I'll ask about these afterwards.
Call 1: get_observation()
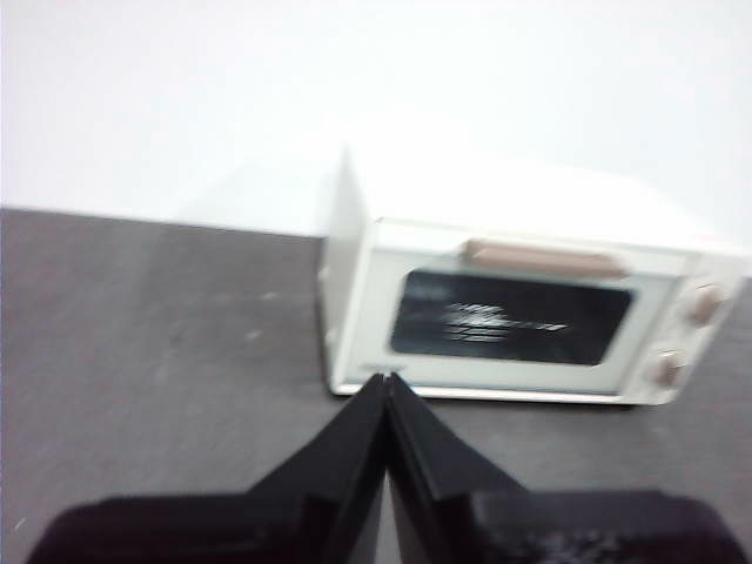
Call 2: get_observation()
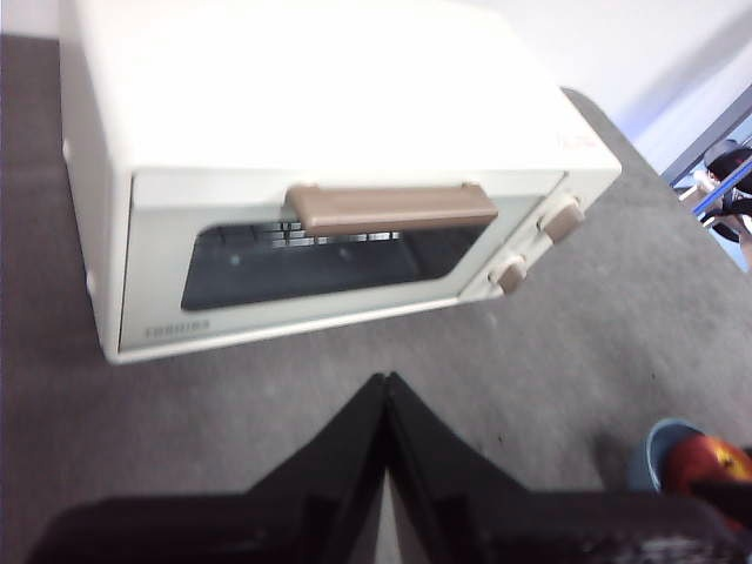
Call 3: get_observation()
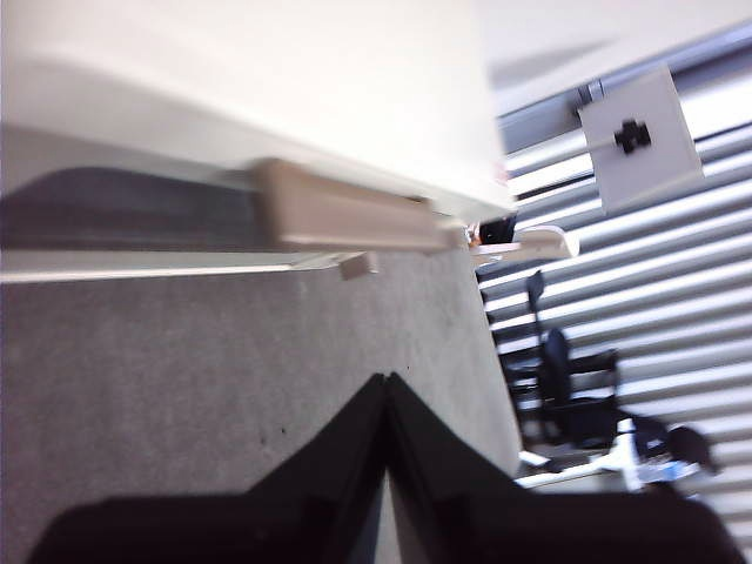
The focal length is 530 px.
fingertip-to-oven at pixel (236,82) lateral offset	0.038 m left
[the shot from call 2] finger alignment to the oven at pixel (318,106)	0.039 m left, 0.058 m up
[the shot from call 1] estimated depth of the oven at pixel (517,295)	0.468 m
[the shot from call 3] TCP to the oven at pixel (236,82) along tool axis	0.040 m
